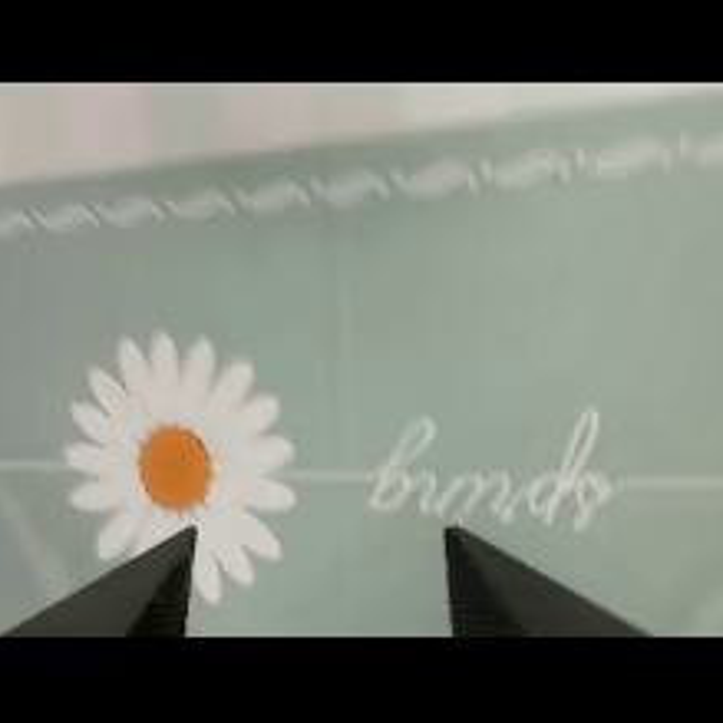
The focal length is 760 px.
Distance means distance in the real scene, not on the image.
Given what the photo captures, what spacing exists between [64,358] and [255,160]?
0.137m

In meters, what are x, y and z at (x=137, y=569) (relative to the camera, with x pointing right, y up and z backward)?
(-0.048, -0.045, -0.158)

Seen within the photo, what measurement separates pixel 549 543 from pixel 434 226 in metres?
0.136

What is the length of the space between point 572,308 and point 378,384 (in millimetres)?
84

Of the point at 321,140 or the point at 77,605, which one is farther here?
the point at 321,140

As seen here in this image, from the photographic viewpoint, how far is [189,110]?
33.6 cm

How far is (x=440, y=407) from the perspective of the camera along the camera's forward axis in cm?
31.8

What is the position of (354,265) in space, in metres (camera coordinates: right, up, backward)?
(-0.003, 0.041, -0.324)

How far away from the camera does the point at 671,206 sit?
287 mm

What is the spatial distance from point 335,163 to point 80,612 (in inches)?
9.12

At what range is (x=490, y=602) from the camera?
0.161m

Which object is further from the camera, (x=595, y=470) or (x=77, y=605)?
(x=595, y=470)

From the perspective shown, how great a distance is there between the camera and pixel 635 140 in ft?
0.949

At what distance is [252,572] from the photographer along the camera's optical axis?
1.127 ft

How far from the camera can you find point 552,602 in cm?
14.6

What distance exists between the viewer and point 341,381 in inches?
12.95

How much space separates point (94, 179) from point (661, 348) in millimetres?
260

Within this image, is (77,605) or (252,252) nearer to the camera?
(77,605)

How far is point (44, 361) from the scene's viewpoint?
1.212ft

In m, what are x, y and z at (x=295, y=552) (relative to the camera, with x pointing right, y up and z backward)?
(-0.030, -0.087, -0.338)

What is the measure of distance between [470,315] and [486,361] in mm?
20
